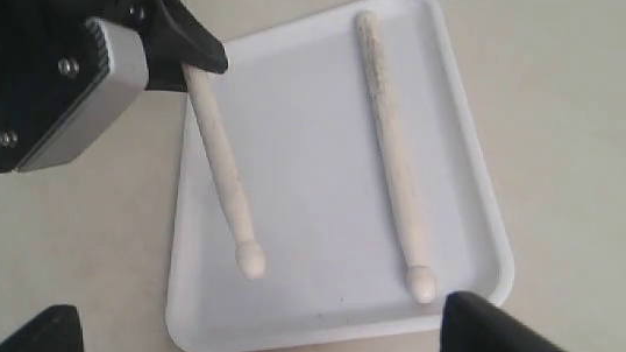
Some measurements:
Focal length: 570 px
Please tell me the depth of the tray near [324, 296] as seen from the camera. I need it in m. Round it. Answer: 0.33 m
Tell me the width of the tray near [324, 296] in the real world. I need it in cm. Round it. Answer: 20 cm
